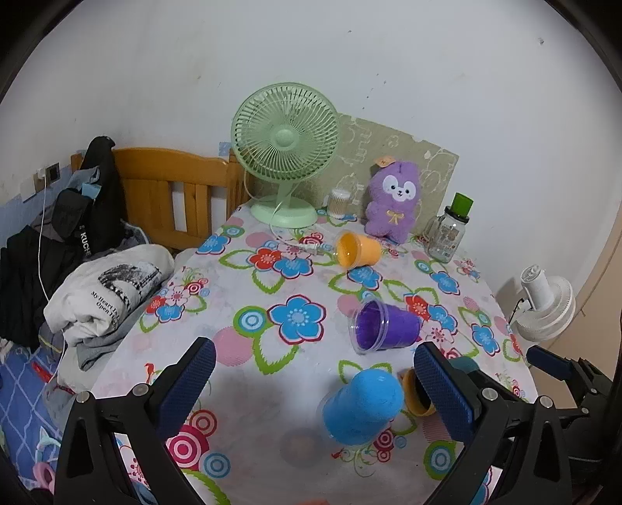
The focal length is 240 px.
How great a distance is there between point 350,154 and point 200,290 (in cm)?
51.4

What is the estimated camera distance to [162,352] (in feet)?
0.805

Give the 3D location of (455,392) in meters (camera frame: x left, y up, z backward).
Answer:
(-0.054, -0.046, -0.070)

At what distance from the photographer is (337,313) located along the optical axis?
1.204ft

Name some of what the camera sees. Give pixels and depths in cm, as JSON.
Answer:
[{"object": "green fan", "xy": [286, 155], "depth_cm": 42.1}, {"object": "green lid", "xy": [461, 205], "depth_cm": 49.7}, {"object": "orange cup", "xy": [358, 249], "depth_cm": 42.2}, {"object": "blue cup", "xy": [360, 406], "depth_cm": 17.1}, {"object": "purple plush toy", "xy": [393, 202], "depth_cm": 56.1}, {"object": "purple cup", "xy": [383, 326], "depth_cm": 27.4}]

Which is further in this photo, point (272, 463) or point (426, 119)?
point (426, 119)

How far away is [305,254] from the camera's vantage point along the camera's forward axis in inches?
19.03

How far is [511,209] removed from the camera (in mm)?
588

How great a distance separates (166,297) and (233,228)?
0.240 meters

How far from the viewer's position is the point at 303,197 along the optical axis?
0.684 meters

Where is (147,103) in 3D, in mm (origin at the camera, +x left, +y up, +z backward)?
(561, 566, -508)

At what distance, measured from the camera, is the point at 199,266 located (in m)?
0.388

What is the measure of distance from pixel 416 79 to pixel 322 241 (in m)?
0.521

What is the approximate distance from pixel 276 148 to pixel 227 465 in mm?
486

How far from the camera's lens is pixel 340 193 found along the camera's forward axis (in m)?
0.618

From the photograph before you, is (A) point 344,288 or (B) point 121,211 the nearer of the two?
(A) point 344,288

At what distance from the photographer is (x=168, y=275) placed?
572mm

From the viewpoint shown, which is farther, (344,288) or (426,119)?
(426,119)
